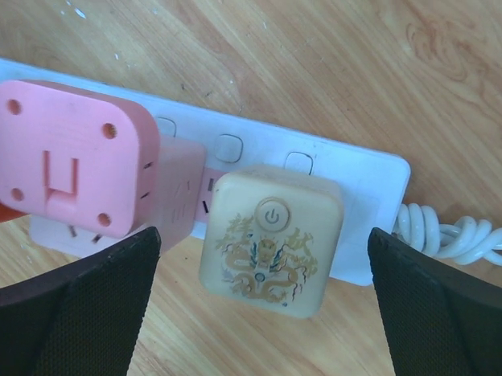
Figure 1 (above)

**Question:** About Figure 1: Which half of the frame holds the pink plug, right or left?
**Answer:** left

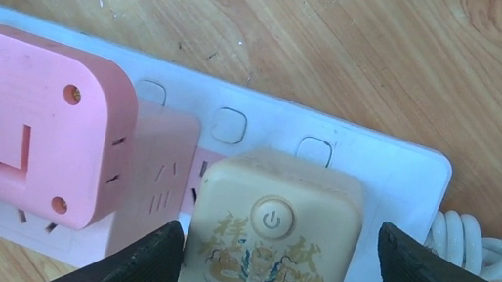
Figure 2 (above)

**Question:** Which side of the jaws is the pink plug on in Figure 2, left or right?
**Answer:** left

